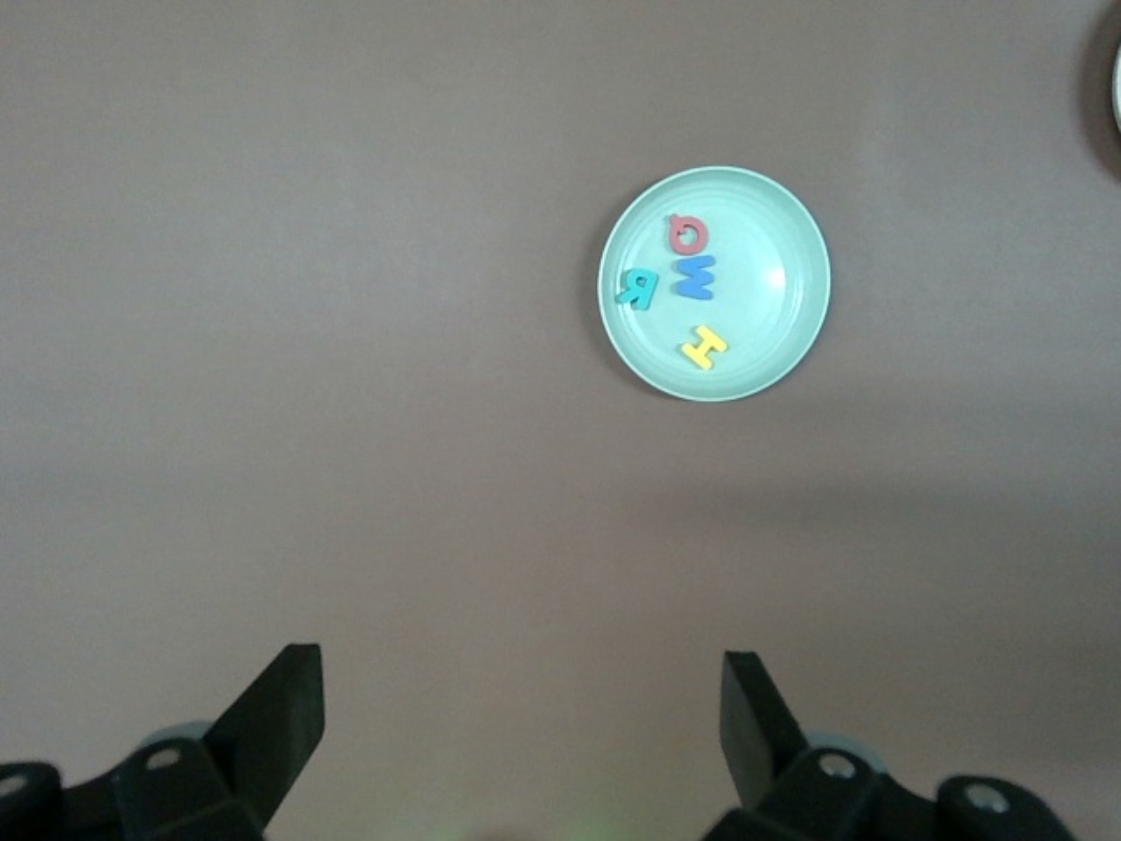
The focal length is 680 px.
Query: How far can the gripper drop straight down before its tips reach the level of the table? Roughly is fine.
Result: 47 cm.
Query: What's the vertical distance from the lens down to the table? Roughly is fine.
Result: 63 cm.
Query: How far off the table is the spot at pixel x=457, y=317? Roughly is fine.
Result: 0 cm.
